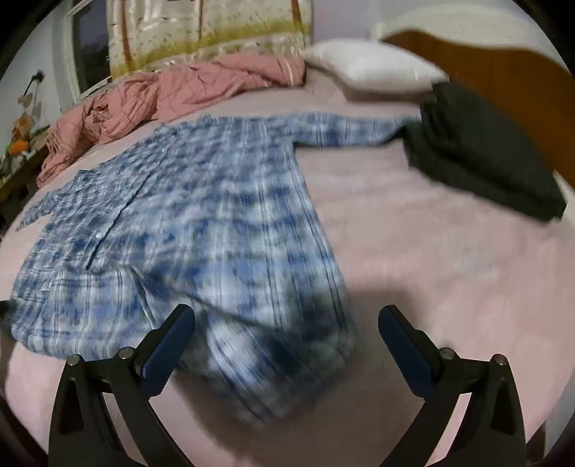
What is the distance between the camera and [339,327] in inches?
4.95

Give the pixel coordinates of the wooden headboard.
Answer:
(503, 61)

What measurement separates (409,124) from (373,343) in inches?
13.74

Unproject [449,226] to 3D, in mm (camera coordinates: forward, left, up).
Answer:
(186, -171, 17)

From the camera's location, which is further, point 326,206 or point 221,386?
point 326,206

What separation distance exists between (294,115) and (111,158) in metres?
0.599

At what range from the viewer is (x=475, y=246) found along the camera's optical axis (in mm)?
163

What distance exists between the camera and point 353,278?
157 millimetres

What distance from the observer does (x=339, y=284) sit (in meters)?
0.151

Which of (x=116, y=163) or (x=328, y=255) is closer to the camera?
(x=328, y=255)

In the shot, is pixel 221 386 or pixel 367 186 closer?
pixel 221 386

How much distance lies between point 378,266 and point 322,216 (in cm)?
7.5

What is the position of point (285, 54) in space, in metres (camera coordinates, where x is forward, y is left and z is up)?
(0.877, -0.001, 1.016)

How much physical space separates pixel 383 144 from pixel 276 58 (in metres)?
0.919

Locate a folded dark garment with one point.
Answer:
[481,155]

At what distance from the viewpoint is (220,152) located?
367 mm

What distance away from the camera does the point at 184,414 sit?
88 mm

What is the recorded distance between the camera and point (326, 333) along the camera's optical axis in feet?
0.407

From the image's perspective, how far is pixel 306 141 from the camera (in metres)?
0.350
